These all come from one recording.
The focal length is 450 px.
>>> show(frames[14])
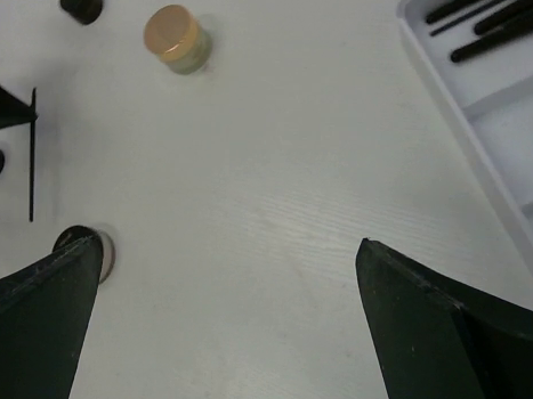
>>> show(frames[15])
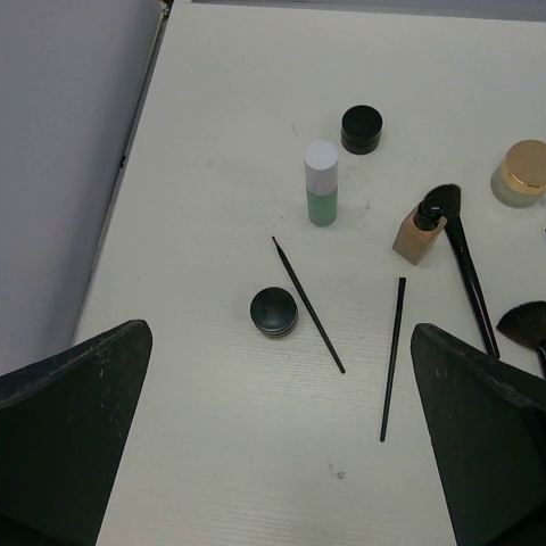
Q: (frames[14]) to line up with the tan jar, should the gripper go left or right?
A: Left.
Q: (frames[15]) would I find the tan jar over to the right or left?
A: Right.
